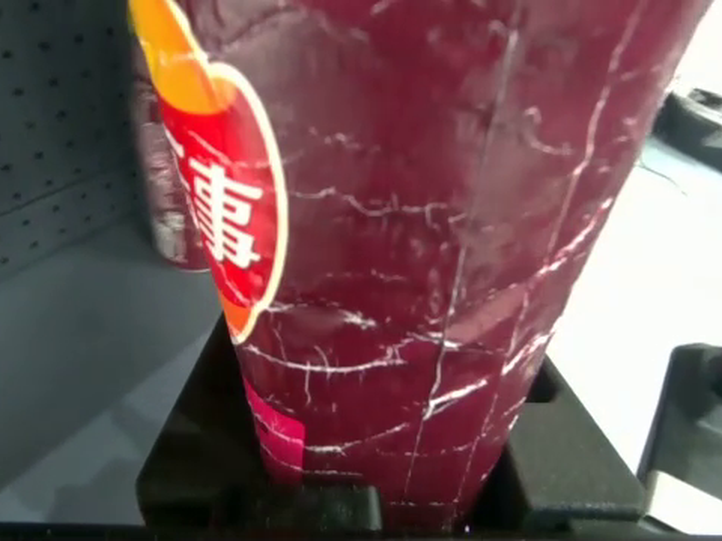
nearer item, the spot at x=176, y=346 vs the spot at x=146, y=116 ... The spot at x=146, y=116
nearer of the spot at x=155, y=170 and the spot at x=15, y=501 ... The spot at x=15, y=501
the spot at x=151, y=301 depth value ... 37cm
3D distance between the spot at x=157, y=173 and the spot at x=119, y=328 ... 12cm
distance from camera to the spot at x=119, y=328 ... 35cm
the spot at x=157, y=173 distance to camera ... 32cm
